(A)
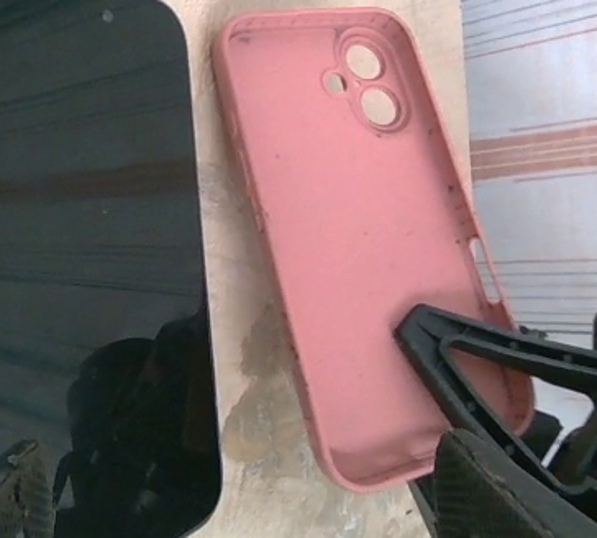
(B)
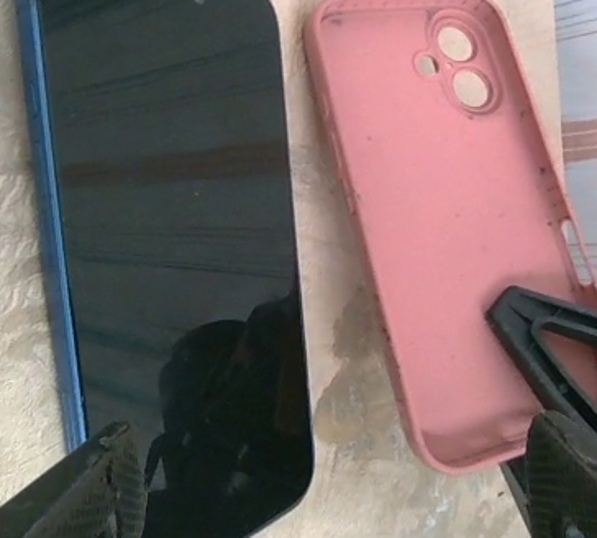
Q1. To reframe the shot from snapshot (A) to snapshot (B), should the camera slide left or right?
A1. left

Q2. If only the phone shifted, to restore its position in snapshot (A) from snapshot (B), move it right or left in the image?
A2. left

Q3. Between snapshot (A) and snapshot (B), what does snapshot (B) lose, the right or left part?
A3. right

